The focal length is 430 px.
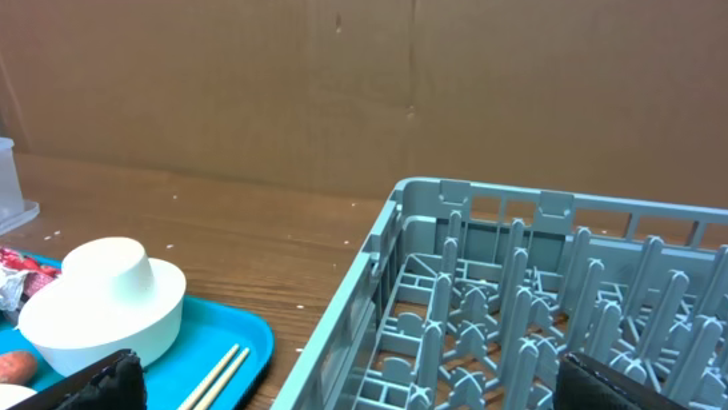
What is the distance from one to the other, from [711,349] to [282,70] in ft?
1.815

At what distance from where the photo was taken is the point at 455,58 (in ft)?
1.789

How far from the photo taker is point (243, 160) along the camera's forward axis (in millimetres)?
691

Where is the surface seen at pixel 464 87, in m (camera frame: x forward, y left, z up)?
(0.555, -0.127, 0.148)

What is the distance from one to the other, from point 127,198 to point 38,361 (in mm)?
351

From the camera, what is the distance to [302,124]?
63.8 centimetres

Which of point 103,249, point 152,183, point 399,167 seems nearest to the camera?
point 103,249

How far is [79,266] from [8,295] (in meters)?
0.112

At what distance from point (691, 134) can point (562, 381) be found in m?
0.542

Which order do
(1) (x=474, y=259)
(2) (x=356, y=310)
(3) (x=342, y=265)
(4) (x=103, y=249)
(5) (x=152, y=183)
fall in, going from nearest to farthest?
1. (2) (x=356, y=310)
2. (4) (x=103, y=249)
3. (1) (x=474, y=259)
4. (3) (x=342, y=265)
5. (5) (x=152, y=183)

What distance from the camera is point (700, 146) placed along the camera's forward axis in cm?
50.8

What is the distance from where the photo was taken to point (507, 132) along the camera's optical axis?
0.562m

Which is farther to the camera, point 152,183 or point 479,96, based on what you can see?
point 152,183

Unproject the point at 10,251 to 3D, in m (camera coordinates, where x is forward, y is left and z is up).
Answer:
(0.426, 0.364, -0.048)

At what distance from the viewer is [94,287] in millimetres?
307

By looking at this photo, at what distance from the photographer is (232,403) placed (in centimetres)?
29.1

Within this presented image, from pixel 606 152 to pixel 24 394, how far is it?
60.7 cm

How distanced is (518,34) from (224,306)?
443 mm

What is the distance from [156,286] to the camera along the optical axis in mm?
333

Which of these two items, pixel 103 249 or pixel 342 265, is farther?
pixel 342 265

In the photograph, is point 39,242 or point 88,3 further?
point 88,3

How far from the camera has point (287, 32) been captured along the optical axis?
592mm

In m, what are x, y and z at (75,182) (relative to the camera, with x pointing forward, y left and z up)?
(0.693, 0.477, 0.037)
